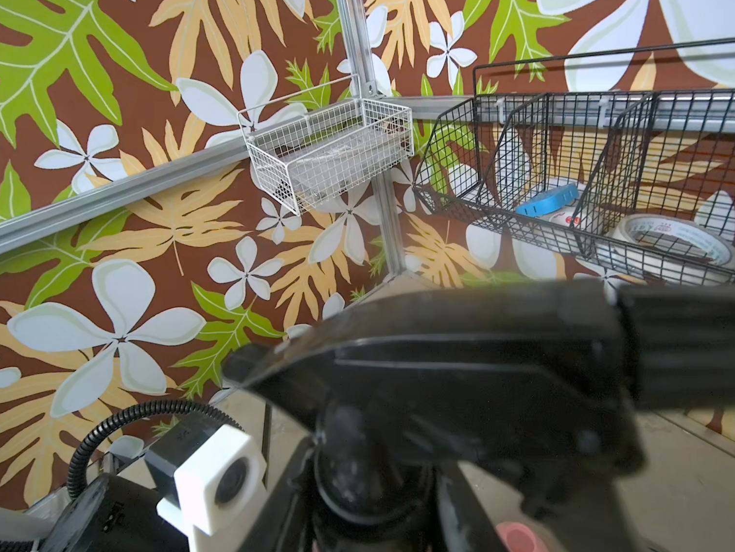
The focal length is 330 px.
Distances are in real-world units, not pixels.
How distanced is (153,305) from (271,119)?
380 millimetres

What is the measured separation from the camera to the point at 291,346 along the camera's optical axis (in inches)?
2.91

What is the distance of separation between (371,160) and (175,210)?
34.7 cm

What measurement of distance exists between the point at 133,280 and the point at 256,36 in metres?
0.44

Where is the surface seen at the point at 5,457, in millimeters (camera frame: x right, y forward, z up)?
(-581, 531, -271)

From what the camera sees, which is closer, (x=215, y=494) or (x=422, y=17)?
(x=215, y=494)

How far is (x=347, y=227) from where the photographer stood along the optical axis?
797mm

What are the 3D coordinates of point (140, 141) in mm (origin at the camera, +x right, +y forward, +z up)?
(-348, 497, 191)

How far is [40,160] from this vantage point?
43.8 centimetres

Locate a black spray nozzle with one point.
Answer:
(485, 372)

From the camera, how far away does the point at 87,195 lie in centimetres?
46.2

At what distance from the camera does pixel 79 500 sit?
0.21 meters

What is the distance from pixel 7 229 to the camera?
42.2 centimetres

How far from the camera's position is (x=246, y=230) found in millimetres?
647

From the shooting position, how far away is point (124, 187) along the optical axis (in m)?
0.48

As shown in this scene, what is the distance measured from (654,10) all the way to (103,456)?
3.306 ft

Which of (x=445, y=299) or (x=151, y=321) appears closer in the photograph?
(x=445, y=299)

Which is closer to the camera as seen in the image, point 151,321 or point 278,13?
point 278,13
